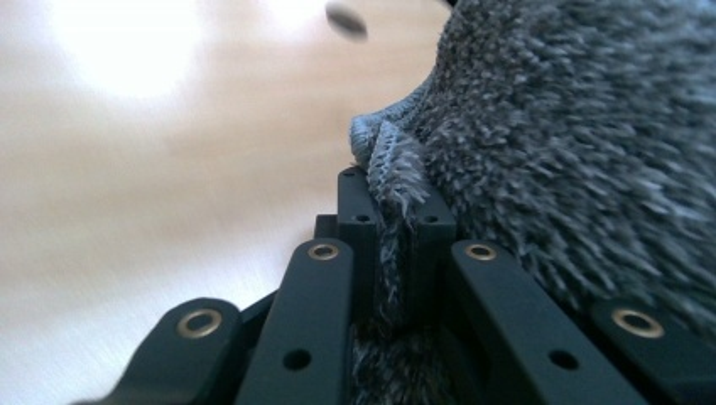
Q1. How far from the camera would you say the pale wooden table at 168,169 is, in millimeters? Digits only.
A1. 205

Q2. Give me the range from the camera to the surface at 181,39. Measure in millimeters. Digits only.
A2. 268

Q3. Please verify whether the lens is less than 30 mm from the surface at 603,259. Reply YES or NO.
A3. NO

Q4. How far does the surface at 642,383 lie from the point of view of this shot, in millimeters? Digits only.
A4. 52

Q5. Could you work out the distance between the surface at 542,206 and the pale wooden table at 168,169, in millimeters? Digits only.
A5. 194

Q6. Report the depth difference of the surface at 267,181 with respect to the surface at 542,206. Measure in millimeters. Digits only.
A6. 149

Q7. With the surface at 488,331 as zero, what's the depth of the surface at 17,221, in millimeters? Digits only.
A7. 99

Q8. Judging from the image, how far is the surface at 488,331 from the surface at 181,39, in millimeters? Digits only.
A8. 293

